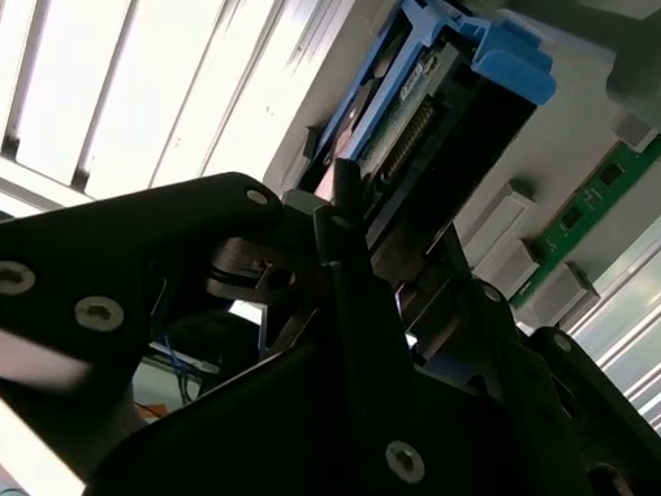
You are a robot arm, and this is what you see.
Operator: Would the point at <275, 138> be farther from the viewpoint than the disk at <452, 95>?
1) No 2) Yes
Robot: 2
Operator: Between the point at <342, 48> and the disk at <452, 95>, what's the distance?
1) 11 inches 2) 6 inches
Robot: 2
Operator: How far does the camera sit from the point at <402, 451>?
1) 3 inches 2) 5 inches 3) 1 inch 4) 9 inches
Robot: 1
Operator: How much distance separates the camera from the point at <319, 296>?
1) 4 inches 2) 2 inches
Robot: 1
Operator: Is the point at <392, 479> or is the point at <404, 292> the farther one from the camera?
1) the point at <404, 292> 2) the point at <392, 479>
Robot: 1
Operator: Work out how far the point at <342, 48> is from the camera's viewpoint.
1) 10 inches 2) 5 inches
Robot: 1
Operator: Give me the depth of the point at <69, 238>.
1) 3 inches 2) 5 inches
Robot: 1
